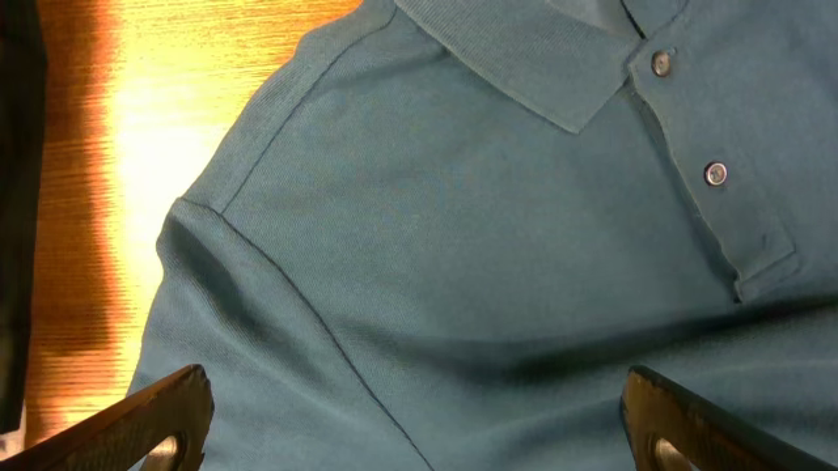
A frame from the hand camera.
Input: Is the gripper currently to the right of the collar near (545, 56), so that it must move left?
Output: no
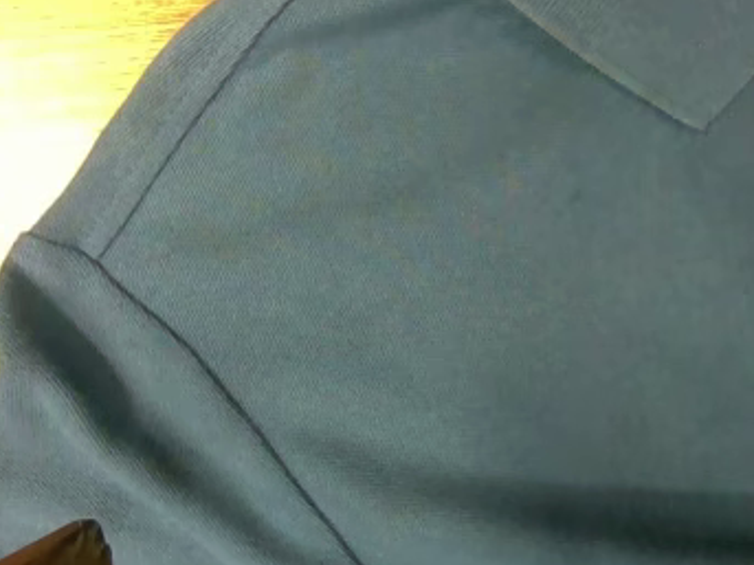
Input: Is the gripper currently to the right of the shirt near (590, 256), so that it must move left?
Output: no
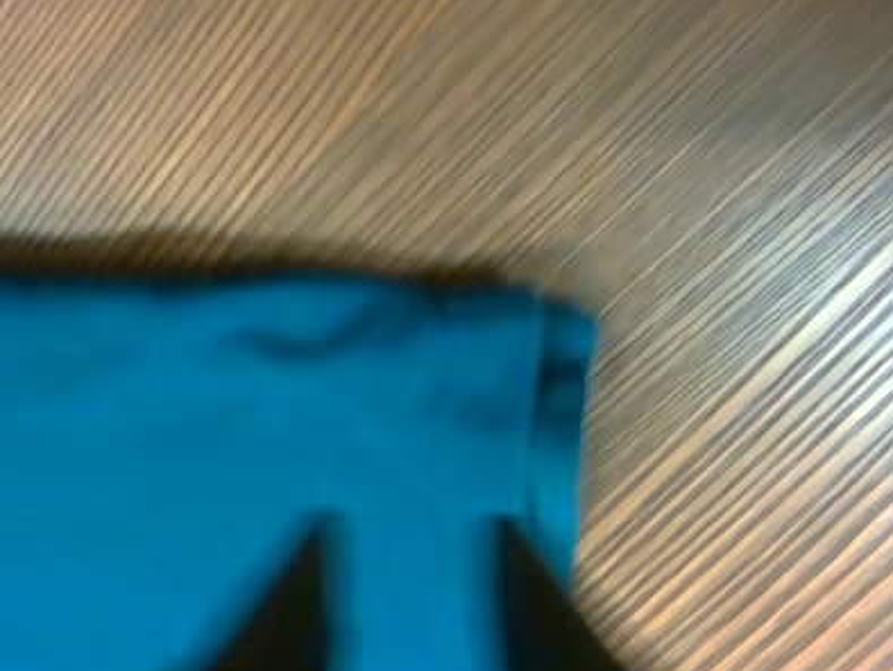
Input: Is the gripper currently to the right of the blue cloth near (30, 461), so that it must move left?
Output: yes
